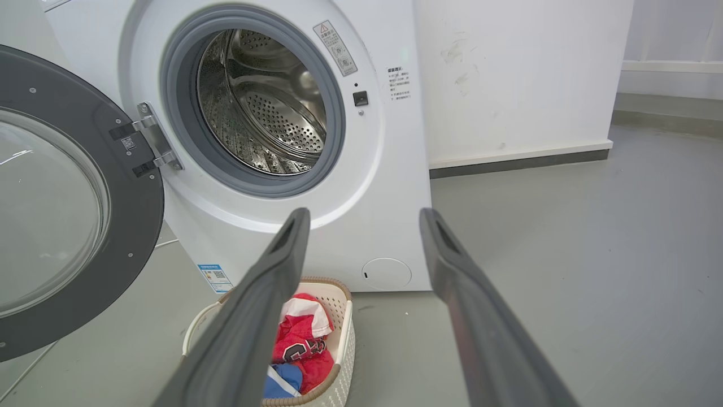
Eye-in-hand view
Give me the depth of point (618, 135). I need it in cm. It's about 111.3 centimeters away.
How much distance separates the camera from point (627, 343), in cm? 49.2 centimeters.
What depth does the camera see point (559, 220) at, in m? About 0.797 meters from the camera.
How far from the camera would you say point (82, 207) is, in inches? Somewhere near 17.4 inches.
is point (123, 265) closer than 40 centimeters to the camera no
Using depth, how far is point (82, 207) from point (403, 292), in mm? Estimated: 660 millimeters.
